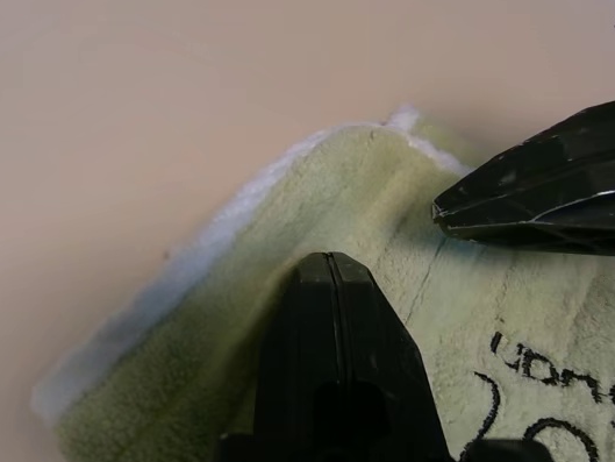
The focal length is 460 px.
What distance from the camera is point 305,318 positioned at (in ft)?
0.296

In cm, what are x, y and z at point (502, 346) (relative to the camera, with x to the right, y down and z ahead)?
(5.6, 3.3, 13.4)

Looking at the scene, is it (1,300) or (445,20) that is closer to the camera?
(1,300)

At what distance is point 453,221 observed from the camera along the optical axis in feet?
0.393

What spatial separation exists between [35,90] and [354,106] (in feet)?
0.471

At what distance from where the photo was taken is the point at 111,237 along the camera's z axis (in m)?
0.164

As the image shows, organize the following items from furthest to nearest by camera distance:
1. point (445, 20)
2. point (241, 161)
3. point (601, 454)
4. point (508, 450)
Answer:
point (445, 20), point (241, 161), point (601, 454), point (508, 450)

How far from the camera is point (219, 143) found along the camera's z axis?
0.636 feet

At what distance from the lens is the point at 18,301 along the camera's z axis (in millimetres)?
148

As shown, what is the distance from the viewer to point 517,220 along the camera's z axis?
111 millimetres

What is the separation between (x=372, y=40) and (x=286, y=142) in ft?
0.297

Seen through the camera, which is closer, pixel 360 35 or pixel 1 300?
pixel 1 300

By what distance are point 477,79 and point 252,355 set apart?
196 mm

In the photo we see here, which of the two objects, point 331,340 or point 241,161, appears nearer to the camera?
point 331,340

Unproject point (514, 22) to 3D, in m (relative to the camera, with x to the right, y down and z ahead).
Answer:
(0.123, -0.124, 0.276)

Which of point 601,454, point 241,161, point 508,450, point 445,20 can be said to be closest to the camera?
point 508,450

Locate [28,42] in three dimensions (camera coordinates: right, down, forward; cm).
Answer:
(-13.1, -8.9, 20.6)

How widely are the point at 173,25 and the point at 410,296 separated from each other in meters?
0.184

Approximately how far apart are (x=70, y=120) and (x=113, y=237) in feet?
0.203

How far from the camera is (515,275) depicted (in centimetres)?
14.3

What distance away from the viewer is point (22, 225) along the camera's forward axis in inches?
6.34

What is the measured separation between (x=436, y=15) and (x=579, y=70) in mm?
85

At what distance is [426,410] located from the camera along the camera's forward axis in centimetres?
7.3
